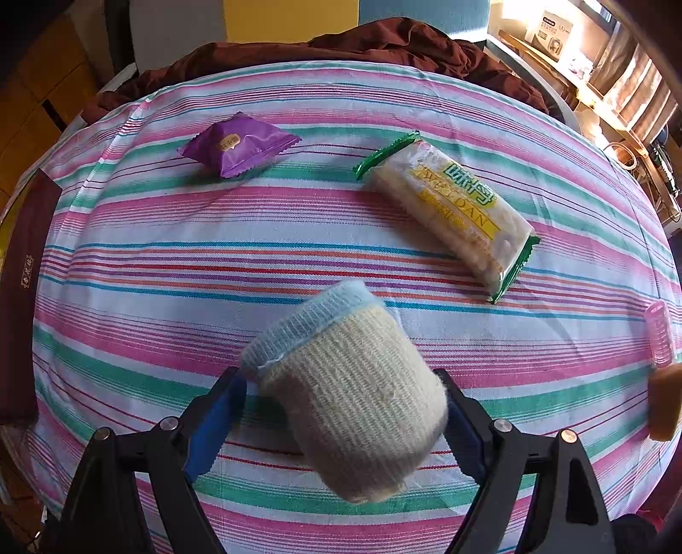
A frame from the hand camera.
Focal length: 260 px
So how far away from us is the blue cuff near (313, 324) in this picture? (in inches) 3.4 in
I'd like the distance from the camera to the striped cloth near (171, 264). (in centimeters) 13.1 cm
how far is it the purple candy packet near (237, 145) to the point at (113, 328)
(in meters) 0.134 m
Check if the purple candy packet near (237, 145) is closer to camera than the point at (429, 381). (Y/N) N
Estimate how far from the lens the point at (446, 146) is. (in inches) 6.4 in
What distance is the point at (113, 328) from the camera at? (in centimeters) 11.7 cm
